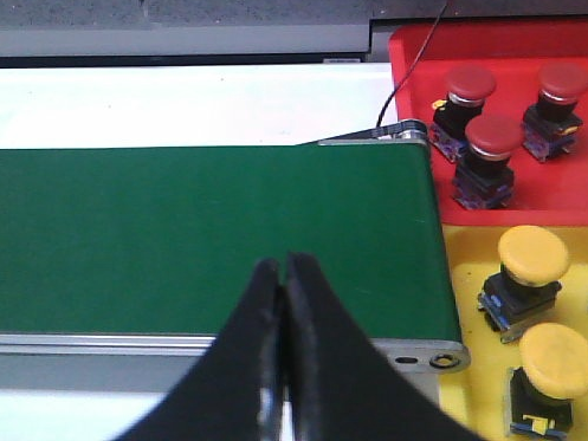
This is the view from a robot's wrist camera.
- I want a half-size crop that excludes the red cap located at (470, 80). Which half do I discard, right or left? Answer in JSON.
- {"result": "right"}
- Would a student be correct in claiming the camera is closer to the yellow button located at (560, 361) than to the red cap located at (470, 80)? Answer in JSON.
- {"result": "yes"}
